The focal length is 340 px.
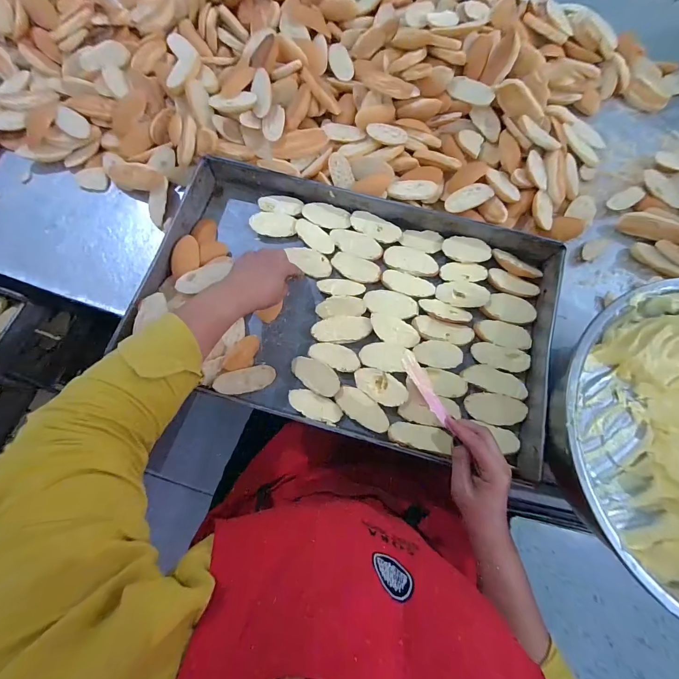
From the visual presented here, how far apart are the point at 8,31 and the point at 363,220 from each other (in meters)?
0.815

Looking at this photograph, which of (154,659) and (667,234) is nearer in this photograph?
(154,659)

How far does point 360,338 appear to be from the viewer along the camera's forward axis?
52.3 cm

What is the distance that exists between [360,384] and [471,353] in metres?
0.181

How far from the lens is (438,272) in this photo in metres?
0.549

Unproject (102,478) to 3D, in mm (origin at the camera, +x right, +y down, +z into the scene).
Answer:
(-188, 109, 276)

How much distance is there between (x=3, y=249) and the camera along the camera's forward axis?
59.1cm

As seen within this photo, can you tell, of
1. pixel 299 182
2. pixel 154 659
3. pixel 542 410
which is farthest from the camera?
pixel 299 182

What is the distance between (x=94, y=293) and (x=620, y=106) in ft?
3.543

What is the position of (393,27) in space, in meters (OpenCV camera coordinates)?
(0.100, -0.581, 0.596)

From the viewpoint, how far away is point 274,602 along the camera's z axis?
23.0 cm

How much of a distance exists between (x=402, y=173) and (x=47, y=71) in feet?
2.310

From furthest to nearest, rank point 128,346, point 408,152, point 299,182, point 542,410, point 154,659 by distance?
point 408,152
point 299,182
point 542,410
point 128,346
point 154,659

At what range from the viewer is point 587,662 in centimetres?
78.8

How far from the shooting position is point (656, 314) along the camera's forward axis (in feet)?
1.557

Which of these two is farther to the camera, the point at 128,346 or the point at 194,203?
the point at 194,203

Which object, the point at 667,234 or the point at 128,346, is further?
the point at 667,234

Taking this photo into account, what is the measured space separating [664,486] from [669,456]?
0.043 m

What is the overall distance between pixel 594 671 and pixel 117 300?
1.258m

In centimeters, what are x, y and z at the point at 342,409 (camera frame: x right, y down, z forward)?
(0.6, 10.0, 49.7)

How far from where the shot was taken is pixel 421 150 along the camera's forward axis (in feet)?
1.943

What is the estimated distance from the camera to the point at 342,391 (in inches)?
19.70

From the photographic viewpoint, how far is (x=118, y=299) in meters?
0.562
